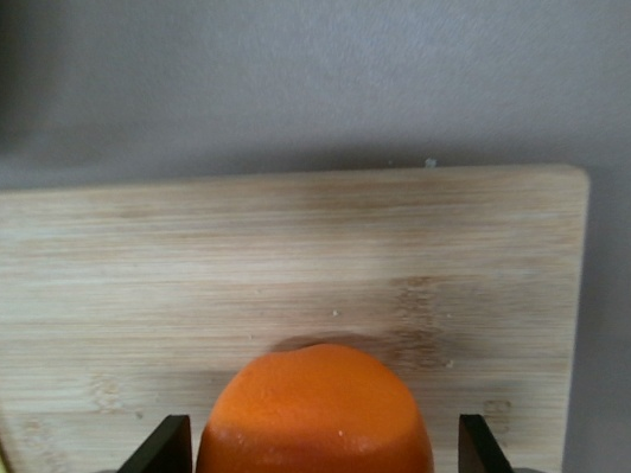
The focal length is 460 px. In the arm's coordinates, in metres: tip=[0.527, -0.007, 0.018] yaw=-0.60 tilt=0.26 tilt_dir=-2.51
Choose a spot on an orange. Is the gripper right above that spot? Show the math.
Orange: pixel (313, 442)
Spot straight below the gripper: (334, 384)
Offset right in the image ≈ 0.002 m
Offset up in the image ≈ 0.025 m (measured in the arm's xy plane; from this camera angle, the point appears below the landing spot)
Image right, in the arm's axes = (cos(yaw), sin(yaw)) = (cos(-0.60), sin(-0.60)) = (0.825, -0.565)
Image up, in the arm's axes = (-sin(yaw), cos(yaw)) = (0.565, 0.825)
Move = offset right × image right + offset up × image up = 0.002 × (0.825, -0.565) + 0.025 × (0.565, 0.825) = (0.016, 0.019) m
New position = tip + move = (0.527, -0.007) + (0.016, 0.019) = (0.543, 0.012) m
Distance to move = √(0.016² + 0.019²) = 0.025 m
Lined up (within 0.02 m)? 0.025 ≥ 0.02, so no
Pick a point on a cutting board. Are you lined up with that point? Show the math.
Cutting board: pixel (281, 260)
Spot straight below the gripper: (334, 384)
Offset right in the image ≈ -0.015 m
Offset up in the image ≈ 0.058 m
Image right, in the arm's axes = (cos(yaw), sin(yaw)) = (cos(-0.60), sin(-0.60)) = (0.825, -0.565)
Image up, in the arm's axes = (-sin(yaw), cos(yaw)) = (0.565, 0.825)
Move = offset right × image right + offset up × image up = -0.015 × (0.825, -0.565) + 0.058 × (0.565, 0.825) = (0.020, 0.056) m
New position = tip + move = (0.527, -0.007) + (0.020, 0.056) = (0.547, 0.049) m
Distance to move = √(0.020² + 0.056²) = 0.059 m
Lined up (within 0.02 m)? 0.059 ≥ 0.02, so no
